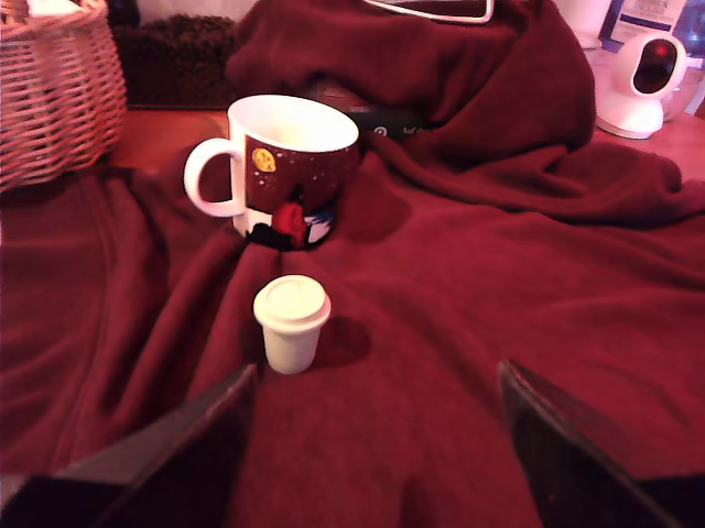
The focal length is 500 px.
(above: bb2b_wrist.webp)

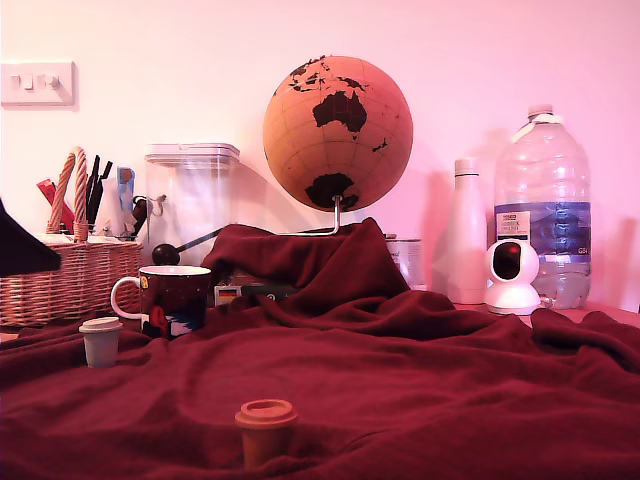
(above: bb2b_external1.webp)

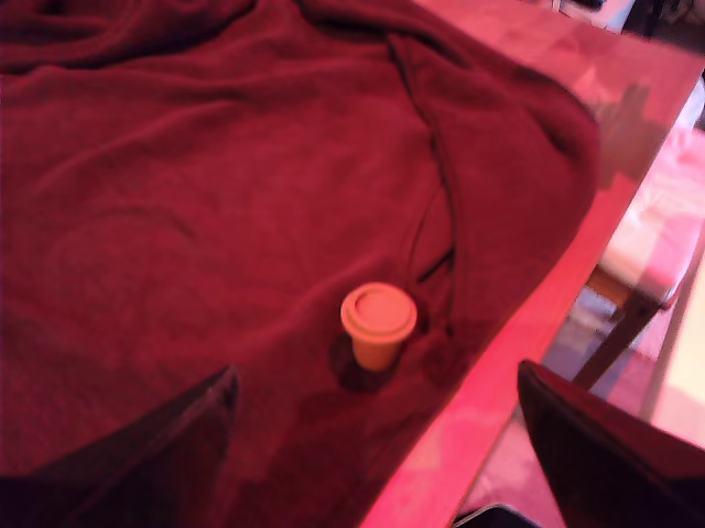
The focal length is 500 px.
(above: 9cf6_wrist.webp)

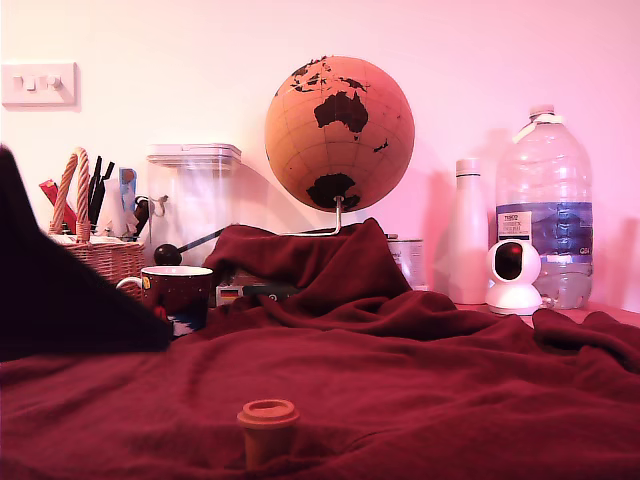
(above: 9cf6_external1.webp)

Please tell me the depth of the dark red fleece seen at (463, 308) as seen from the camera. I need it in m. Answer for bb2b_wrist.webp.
0.309 m
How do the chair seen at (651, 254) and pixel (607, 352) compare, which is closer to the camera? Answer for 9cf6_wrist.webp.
The chair seen at (651, 254)
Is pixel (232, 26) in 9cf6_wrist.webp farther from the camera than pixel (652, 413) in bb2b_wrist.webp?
Yep
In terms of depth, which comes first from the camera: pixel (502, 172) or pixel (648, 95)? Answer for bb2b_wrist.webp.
Pixel (502, 172)
